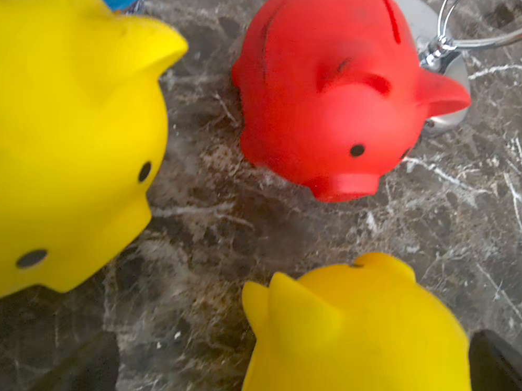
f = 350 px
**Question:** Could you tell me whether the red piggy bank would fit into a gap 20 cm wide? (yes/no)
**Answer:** yes

